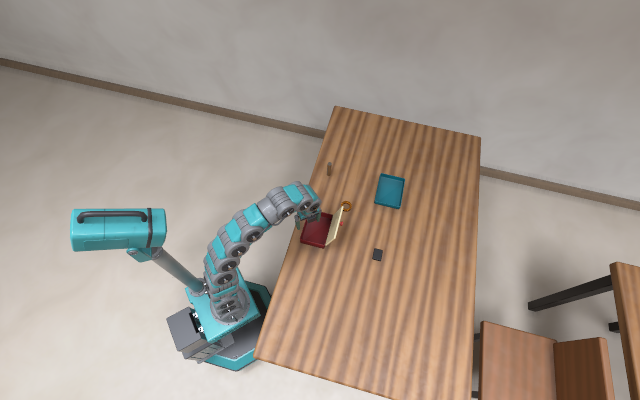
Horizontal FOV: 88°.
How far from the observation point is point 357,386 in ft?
3.86

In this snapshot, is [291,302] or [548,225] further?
[548,225]

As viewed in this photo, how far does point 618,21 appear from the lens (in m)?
1.43

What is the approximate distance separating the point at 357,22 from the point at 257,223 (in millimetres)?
1291

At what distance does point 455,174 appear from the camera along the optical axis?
1.62 metres

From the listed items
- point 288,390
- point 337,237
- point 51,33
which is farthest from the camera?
point 51,33

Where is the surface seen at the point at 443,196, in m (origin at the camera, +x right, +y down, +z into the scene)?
(0.583, -0.017, 1.556)

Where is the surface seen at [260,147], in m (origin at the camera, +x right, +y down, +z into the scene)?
(-0.464, -0.409, 2.570)

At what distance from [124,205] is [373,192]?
1.78 m

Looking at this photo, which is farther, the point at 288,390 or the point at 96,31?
the point at 96,31

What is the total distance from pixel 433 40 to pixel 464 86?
355 mm

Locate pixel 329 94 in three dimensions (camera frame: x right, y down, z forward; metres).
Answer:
(0.064, -0.714, 2.230)

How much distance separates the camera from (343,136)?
1.71 metres

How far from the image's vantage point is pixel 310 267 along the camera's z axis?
1376mm

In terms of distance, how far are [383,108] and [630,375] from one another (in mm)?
1772

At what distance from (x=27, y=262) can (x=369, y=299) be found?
2.20 m

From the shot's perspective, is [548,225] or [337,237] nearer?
[337,237]

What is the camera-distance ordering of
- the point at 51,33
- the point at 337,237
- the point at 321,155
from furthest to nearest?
the point at 51,33
the point at 321,155
the point at 337,237

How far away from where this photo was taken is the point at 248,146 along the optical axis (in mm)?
2571

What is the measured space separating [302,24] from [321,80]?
38.3cm

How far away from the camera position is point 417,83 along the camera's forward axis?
1.97 metres

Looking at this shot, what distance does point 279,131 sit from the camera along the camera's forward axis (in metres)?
2.65

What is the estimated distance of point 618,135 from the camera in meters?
1.92
